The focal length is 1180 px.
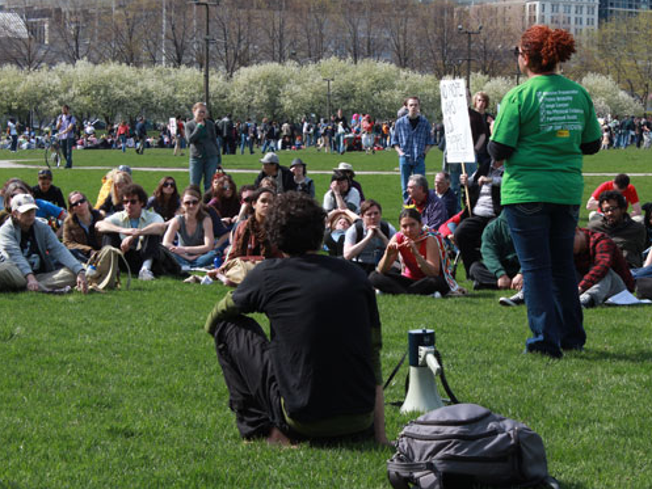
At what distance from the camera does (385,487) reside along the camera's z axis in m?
4.99

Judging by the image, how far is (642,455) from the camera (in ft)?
17.9

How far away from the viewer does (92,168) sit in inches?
1366

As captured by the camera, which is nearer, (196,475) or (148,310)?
(196,475)

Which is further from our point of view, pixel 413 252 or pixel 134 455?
pixel 413 252

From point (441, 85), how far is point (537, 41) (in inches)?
260

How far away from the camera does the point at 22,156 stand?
46.3m

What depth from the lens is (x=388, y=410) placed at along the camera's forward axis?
6337 mm

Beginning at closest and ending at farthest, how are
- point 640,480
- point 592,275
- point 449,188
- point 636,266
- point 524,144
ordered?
point 640,480 < point 524,144 < point 592,275 < point 636,266 < point 449,188

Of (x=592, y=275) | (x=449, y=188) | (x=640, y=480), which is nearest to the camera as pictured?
(x=640, y=480)

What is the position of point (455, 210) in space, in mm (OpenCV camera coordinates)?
(1646, -432, 14954)

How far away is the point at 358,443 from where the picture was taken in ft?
18.3

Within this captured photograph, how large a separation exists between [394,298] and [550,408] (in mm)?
4876

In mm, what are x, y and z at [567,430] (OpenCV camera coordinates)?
(1213, 936, 5920)

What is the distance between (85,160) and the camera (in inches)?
1652

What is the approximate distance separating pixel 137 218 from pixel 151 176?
1816 cm

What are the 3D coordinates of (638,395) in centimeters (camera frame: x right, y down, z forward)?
(178, 86, 671)

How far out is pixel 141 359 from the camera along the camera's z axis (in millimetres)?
7974

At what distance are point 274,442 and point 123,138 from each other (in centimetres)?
5419

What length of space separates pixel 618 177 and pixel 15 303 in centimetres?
730

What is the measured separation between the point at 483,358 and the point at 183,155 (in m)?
42.0

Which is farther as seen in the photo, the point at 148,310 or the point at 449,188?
the point at 449,188

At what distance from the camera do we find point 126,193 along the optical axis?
13405 mm
